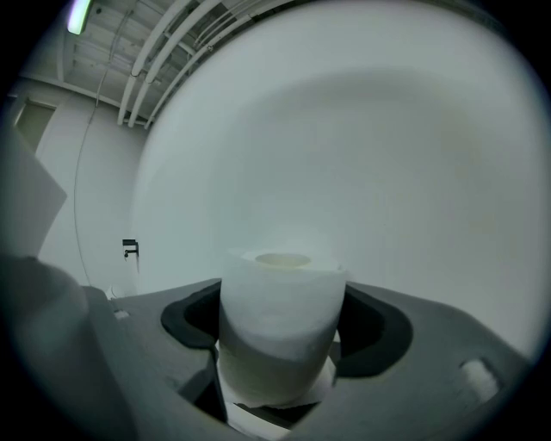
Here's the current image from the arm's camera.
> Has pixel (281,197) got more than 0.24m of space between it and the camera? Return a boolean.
False
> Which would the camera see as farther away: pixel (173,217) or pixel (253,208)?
Pixel (173,217).
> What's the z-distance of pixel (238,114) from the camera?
Roughly 0.194m.
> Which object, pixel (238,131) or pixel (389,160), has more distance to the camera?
Pixel (238,131).
